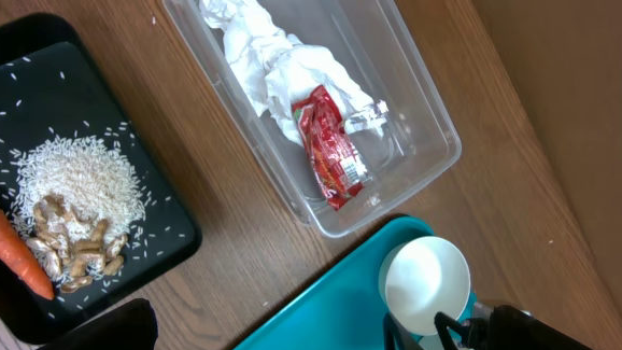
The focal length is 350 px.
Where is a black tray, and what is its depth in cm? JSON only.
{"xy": [69, 103], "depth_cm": 35.8}
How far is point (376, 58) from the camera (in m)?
0.433
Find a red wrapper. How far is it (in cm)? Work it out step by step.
Pixel: (339, 168)
Endpoints: (306, 99), (352, 197)
Apparent size = sqrt((352 - 306)^2 + (197 - 99)^2) = 108 px
True size: about 12.5 cm
Depth = focal length * true size / apparent size = 350 * 12.5 / 108 = 40.5 cm
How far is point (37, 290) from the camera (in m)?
0.340
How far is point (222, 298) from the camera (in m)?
0.403
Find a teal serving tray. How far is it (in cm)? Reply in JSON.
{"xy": [315, 348], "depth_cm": 43.2}
